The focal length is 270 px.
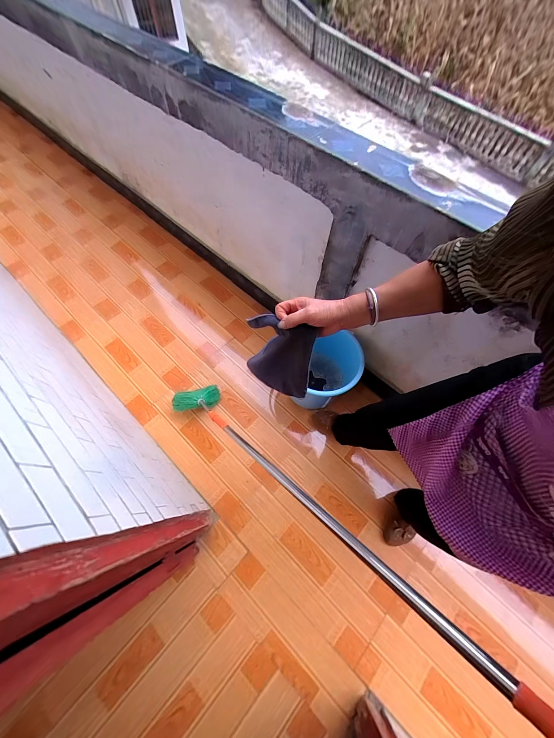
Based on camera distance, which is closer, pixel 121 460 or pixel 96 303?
pixel 121 460

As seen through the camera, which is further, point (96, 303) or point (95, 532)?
point (96, 303)

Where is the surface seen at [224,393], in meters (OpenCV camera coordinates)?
(-0.249, 0.116, 1.278)

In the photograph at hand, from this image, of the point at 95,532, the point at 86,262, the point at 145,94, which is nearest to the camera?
the point at 95,532

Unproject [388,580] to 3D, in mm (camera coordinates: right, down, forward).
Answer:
(163, 310, 394)

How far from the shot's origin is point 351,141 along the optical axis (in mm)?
676

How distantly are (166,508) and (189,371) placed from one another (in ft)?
2.511

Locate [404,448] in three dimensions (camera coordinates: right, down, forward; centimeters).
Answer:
(33.1, 20.5, 69.5)

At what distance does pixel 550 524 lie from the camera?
0.434m

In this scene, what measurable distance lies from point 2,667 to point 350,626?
1.007 meters

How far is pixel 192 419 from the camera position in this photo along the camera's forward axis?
4.044 ft

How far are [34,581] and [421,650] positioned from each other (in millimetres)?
1191

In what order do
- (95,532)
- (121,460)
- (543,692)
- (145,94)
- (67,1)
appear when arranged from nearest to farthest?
(95,532) < (121,460) < (67,1) < (543,692) < (145,94)

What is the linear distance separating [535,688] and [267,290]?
174.8 cm

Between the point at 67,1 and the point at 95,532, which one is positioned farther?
the point at 67,1

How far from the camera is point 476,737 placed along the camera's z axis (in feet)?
2.616

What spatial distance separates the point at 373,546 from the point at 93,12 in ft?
6.313

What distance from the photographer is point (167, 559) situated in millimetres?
722

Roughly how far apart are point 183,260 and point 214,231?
1.387 ft

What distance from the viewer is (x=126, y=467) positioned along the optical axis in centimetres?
65.2

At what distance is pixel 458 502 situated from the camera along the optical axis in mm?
582

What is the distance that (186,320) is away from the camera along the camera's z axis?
1505mm

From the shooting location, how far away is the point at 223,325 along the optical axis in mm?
1477
